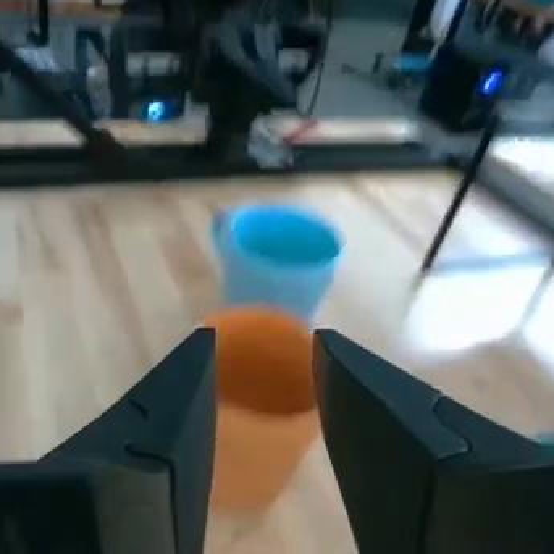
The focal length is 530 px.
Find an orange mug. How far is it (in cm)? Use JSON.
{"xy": [268, 423], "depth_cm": 25.0}
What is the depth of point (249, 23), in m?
0.359
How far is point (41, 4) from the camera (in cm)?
132.7
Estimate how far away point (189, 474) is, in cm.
6.3
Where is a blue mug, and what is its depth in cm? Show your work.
Position in the image: (280, 246)
Edge pixels: (216, 247), (333, 271)
Size in the image = √((333 − 216)² + (271 − 247)²) = 119 px
Real size ≈ 8.9 cm
Distance from the camera = focal length × real size ÷ size in the image = 530 × 8.9 ÷ 119 = 39.6 cm
